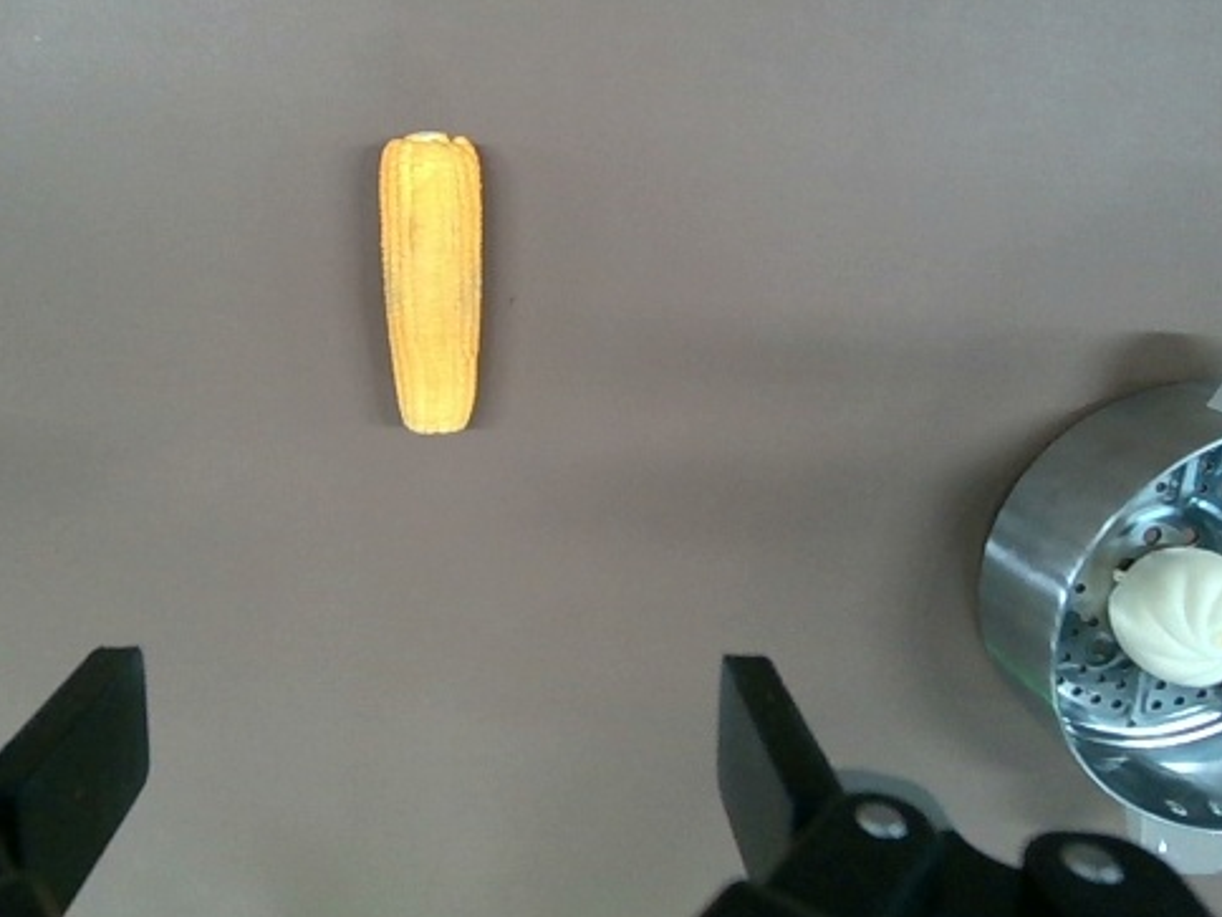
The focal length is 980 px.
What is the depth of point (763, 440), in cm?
55.7
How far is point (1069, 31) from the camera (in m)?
0.516
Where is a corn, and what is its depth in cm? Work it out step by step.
Position in the image: (430, 180)
Edge pixels: (430, 132), (430, 433)
Size in pixels = 433 - 132 = 301 px
Real size: about 15.4 cm
Distance from the camera = focal length * real size / size in pixels = 980 * 15.4 / 301 = 50.1 cm
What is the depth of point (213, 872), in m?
0.602
